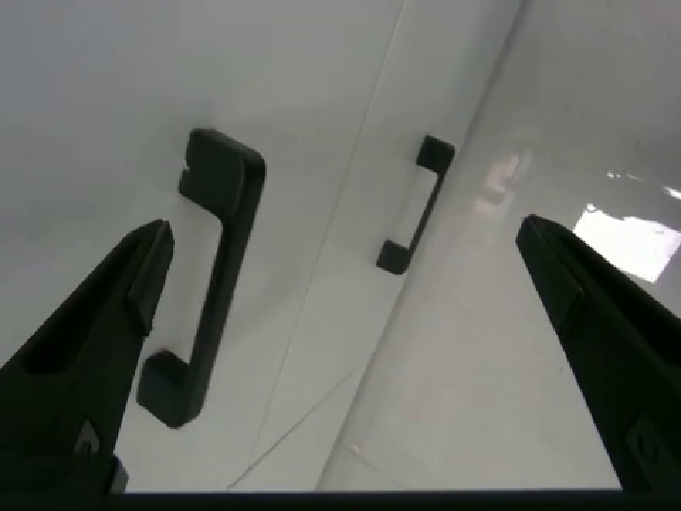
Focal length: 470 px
What's the straight distance from the spot at x=508, y=132 over to the spot at x=412, y=349?
A: 262 mm
B: 187 mm
=> A
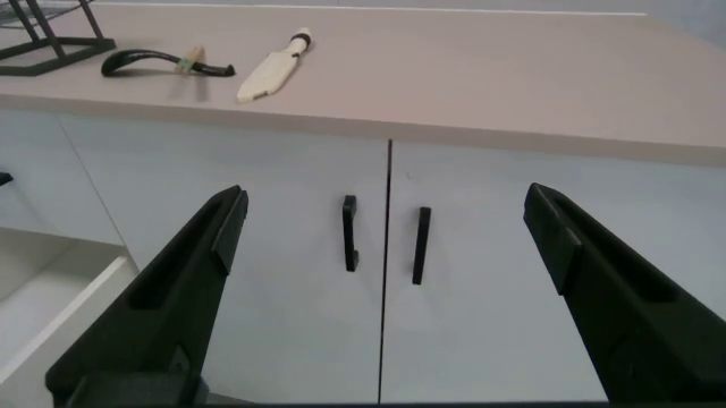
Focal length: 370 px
What's the straight distance from the spot at x=89, y=73 over to the spot at x=313, y=33?
A: 109 mm
B: 192 mm
C: 62 mm
D: 338 mm
=> D
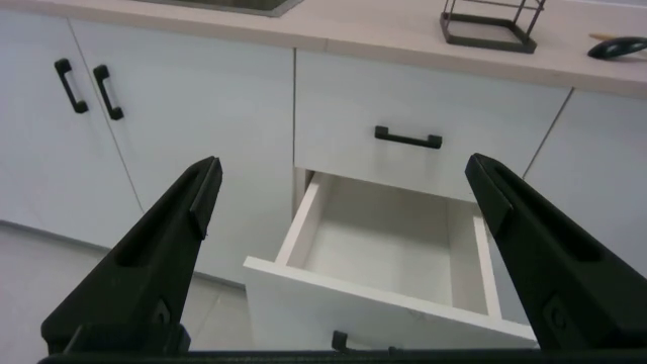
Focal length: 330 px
What's the straight distance from the spot at x=48, y=164 over to the spot at x=390, y=147?
A: 407 mm
B: 783 mm
C: 212 mm
D: 110 mm
=> B
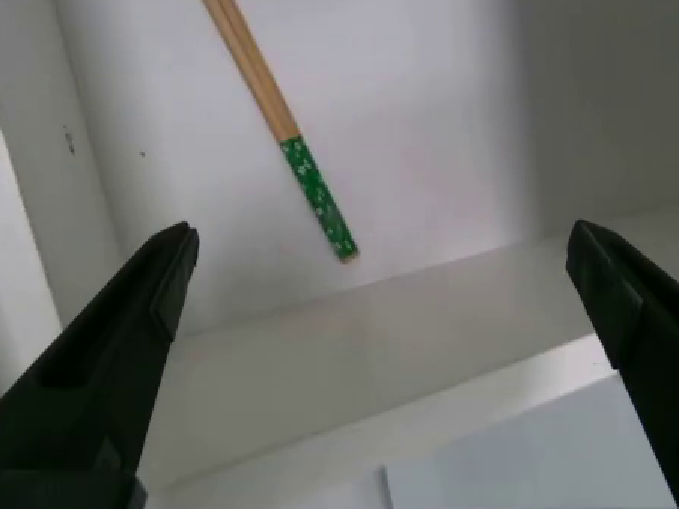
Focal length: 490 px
What's the straight distance from the spot at x=621, y=134 over to the spot at x=207, y=60?
A: 247 mm
B: 121 mm
C: 59 mm
=> A
